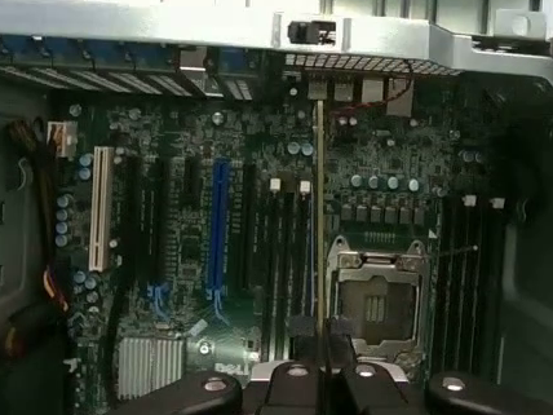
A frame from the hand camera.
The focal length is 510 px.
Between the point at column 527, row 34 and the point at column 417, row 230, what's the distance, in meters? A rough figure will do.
Best guess: 0.17 meters.

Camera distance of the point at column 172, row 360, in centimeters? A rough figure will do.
I'd estimate 37 centimeters.

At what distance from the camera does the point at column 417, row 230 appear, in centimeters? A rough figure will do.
Somewhere near 37 centimeters.

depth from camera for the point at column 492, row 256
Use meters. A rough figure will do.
Approximately 0.37 meters.

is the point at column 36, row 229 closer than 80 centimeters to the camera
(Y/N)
Y

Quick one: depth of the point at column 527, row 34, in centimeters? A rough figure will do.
I'd say 22 centimeters.

